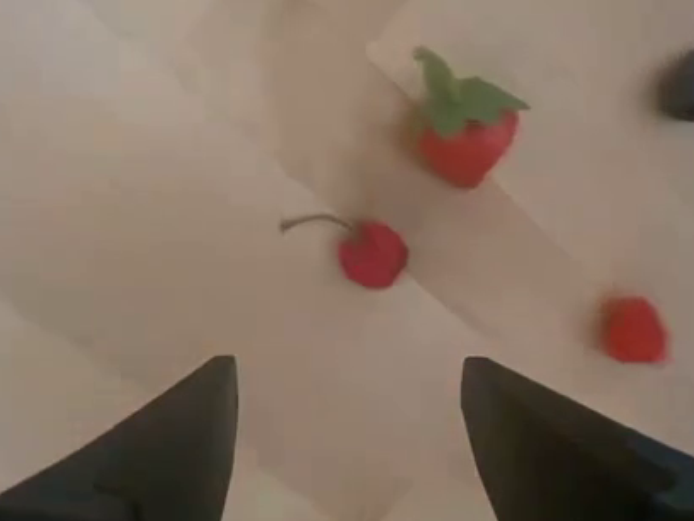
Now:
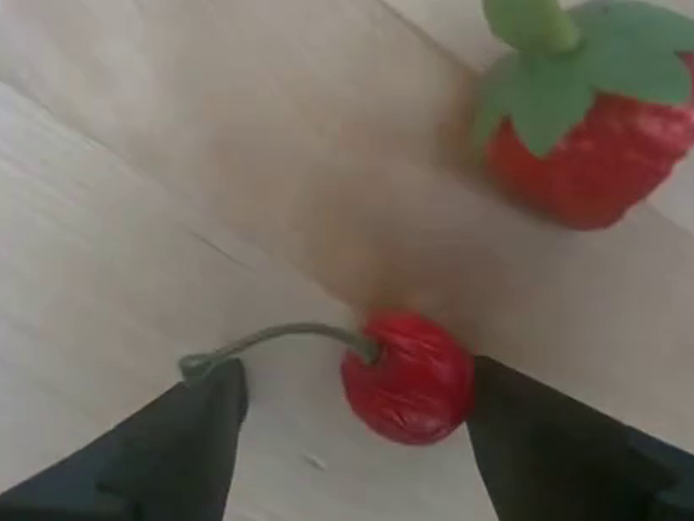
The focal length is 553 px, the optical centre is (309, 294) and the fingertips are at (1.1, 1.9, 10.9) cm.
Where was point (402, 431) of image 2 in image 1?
[366, 279]
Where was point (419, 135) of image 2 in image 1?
[386, 129]
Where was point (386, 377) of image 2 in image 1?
[362, 248]
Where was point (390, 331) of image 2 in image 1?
[365, 224]
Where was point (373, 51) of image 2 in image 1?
[368, 86]
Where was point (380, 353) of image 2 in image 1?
[358, 235]
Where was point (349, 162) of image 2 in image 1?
[349, 138]
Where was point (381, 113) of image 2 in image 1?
[368, 116]
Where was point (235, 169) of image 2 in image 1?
[289, 134]
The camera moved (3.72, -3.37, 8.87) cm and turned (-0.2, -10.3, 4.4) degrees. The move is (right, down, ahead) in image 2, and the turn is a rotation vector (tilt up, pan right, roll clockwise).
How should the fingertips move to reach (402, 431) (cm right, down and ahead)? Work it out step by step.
Match in image 1: (366, 279)
Lens distortion: small
Corrected for the turn = (366, 279) rotated by (0.2, 10.3, -4.4) degrees = (468, 268)
Parallax in y = 268 - 431 = -163 px
Pixels from centre = 268 - 294 = -26 px
Depth = (focal length * move down - pixels from centre * move ahead) / parallax = (553 * (-3.37) - (-26) * 8.87) / (-163) = (-1863.61 - (-230.62)) / (-163) = -1632.99 / (-163) = 10.0 cm
Right of the camera = (x - centre x) * depth / focal length = (402 - 309) * 10.0 / 553 = 1.7 cm
Down from the camera = (y - centre y) * depth / focal length = (431 - 294) * 10.0 / 553 = 2.5 cm
Offset = (right, down, depth) - fingertips = (1.7, 2.5, 10.0) - (1.1, 1.9, 10.9) = (0.6, 0.6, -0.9) cm
Is that point where the fingertips would close? yes
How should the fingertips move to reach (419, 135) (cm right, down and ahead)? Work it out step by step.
Match in image 1: (386, 129)
Lens distortion: small
Corrected for the turn = (386, 129) rotated by (0.2, 10.3, -4.4) degrees = (477, 111)
Parallax in x = 477 - 419 = 58 px
Pixels from centre = 477 - 309 = 168 px
Depth = (focal length * move right - pixels from centre * move ahead) / parallax = (553 * 3.72 - 168 * 8.87) / 58 = (2057.16 - 1490.16) / 58 = 567 / 58 = 9.8 cm
Right of the camera = (x - centre x) * depth / focal length = (419 - 309) * 9.8 / 553 = 1.9 cm
Down from the camera = (y - centre y) * depth / focal length = (135 - 294) * 9.8 / 553 = -2.8 cm
Offset = (right, down, depth) - fingertips = (1.9, -2.8, 9.8) - (1.1, 1.9, 10.9) = (0.8, -4.7, -1.1) cm
Is that point where the fingertips would close? no
